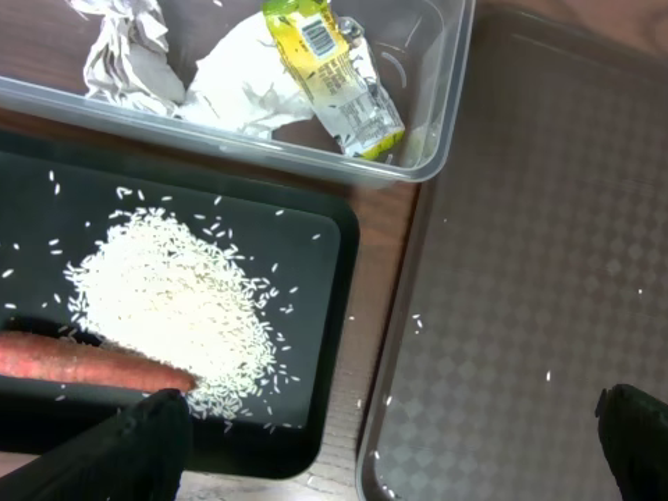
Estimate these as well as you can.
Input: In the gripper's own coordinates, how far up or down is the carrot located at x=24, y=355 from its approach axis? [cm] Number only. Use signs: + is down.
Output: 11.0
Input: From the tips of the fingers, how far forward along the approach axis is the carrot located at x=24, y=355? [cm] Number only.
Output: 15.2
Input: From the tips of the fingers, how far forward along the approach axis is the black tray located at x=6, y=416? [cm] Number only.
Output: 14.5
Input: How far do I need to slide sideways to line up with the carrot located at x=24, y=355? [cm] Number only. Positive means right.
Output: -23.0
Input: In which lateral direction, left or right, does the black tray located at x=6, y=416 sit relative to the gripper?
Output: left
